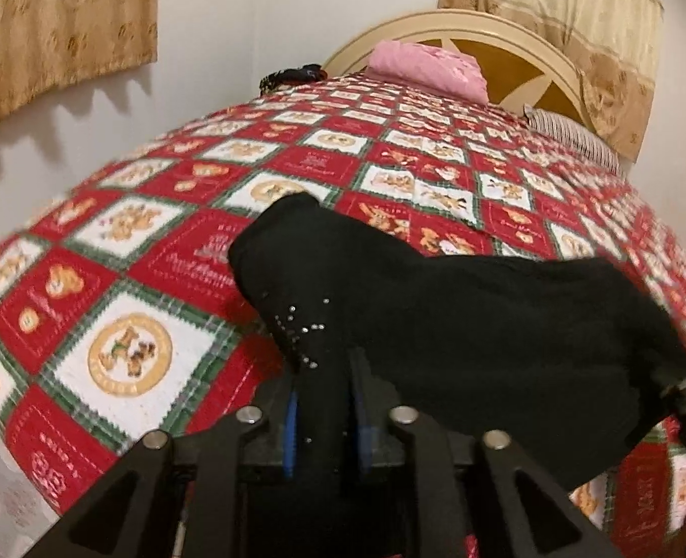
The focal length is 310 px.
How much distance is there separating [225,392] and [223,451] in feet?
0.272

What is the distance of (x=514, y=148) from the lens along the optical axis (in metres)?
0.623

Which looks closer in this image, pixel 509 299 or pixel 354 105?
pixel 509 299

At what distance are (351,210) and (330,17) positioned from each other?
1.780 meters

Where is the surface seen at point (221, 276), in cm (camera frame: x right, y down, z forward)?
(-7.6, -0.2, 18.5)

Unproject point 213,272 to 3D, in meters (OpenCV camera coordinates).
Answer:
(-0.082, -0.004, 0.186)

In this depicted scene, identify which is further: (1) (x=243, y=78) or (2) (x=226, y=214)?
(1) (x=243, y=78)

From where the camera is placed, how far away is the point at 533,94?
1.250 meters

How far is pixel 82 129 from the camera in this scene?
71.5 centimetres

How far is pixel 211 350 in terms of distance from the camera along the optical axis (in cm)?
14.7

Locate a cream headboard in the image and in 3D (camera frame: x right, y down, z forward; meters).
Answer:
[508, 41], at (0.917, -1.258, 1.112)

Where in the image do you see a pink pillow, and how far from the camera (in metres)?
[427,66], 1.085 metres

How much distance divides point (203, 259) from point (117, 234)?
0.086m

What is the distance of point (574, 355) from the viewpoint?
12.6cm

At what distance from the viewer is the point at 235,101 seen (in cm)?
156.2

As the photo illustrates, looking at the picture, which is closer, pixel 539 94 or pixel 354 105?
pixel 354 105

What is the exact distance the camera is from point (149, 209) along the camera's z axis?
22.6cm

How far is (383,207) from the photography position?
283mm

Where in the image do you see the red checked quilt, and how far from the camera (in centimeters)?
(129,246), 18.9 centimeters

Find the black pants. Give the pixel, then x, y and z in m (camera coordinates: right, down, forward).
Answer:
(457, 316), at (0.054, 0.018, 0.137)

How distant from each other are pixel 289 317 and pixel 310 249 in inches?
1.36

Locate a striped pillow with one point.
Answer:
(573, 135)
